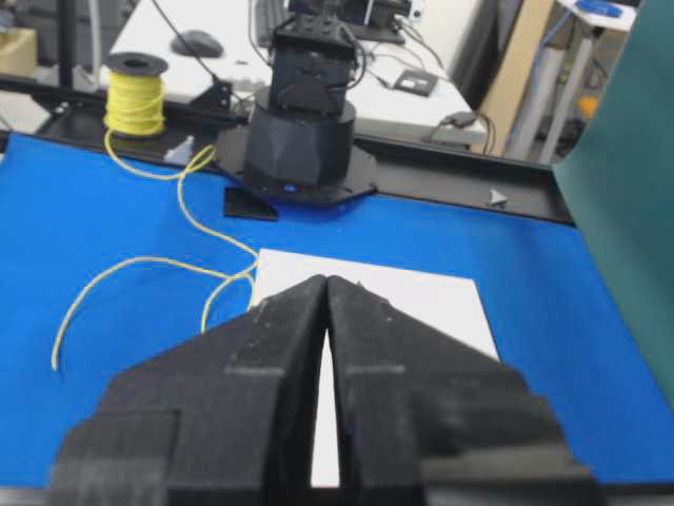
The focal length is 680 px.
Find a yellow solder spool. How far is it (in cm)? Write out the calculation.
Position in the image: (136, 90)
Opposite edges: (133, 136), (138, 53)
Apparent size = √((138 - 133)² + (136 - 53)²) = 83 px
Physical size ≈ 9.8 cm
Distance = focal length · physical size / apparent size = 680 · 9.8 / 83 = 80.3 cm
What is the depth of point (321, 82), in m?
0.667
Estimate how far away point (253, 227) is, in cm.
70.7
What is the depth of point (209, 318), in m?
0.568
